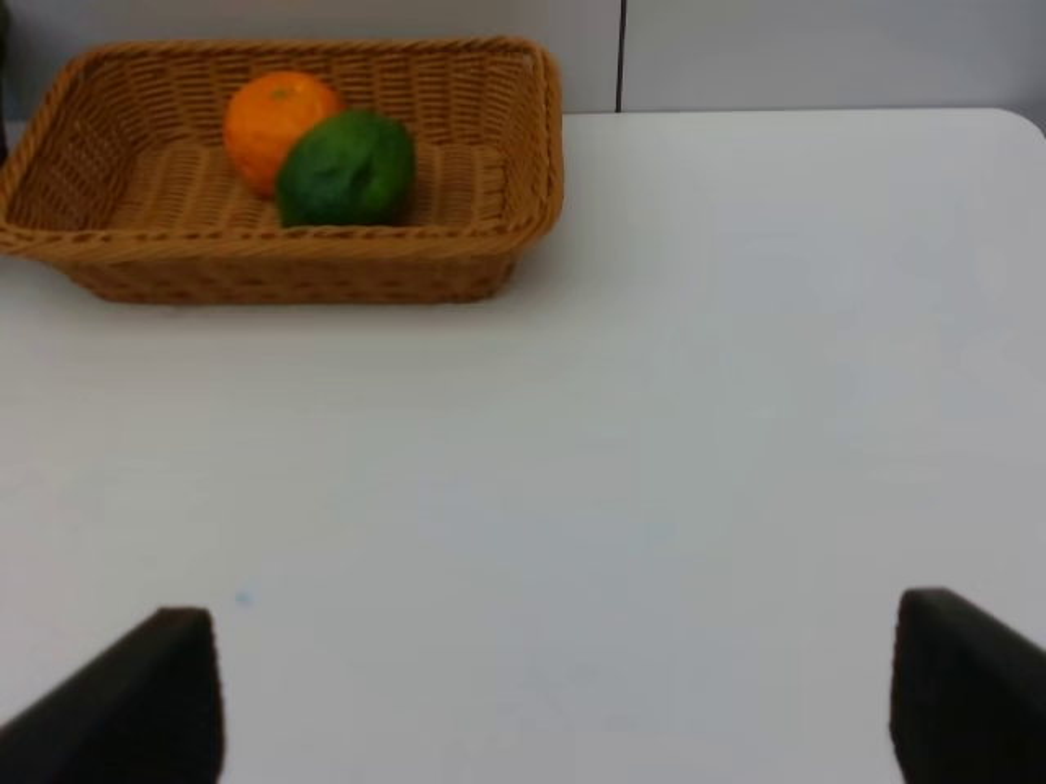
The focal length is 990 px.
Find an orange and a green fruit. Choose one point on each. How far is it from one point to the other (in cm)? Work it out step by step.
Orange: pixel (273, 110), depth ≈ 57.0 cm
Green fruit: pixel (347, 175), depth ≈ 51.9 cm
Gap across the image ≈ 6.9 cm
Depth gap = 57.0 - 51.9 = 5.1 cm
Total distance = √(gap across the image² + depth gap²) = √(6.9² + 5.1²) = 8.6 cm
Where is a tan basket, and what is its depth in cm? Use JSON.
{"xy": [121, 191], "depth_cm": 61.5}
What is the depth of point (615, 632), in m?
0.413
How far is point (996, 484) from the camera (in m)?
0.459
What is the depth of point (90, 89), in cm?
61.3
